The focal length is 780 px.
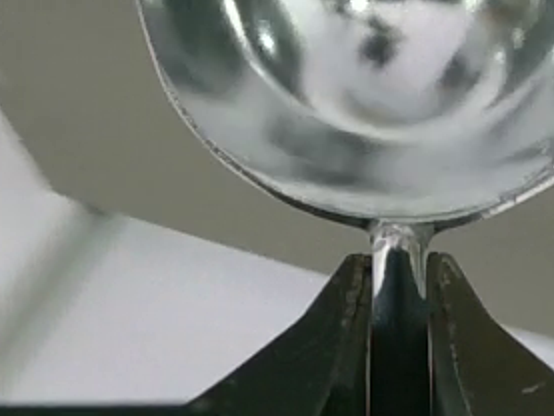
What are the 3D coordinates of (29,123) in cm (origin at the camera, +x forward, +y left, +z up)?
(63.9, 19.0, 6.7)

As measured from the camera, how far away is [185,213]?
2.083 feet

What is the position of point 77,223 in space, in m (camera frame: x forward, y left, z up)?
(0.753, 0.180, -0.013)

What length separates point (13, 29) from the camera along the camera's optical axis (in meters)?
0.546

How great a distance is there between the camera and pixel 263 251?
629mm

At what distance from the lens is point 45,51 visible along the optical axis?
0.547 metres

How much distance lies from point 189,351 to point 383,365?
57.5cm

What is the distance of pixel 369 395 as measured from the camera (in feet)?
0.356

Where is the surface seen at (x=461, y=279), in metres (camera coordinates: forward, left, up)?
(0.126, -0.030, -0.012)

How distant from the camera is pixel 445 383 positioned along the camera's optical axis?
0.086 metres

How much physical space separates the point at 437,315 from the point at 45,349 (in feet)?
2.061

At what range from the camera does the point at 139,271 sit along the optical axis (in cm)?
72.4

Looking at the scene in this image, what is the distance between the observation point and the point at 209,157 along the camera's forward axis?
0.556 m

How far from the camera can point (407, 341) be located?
108mm
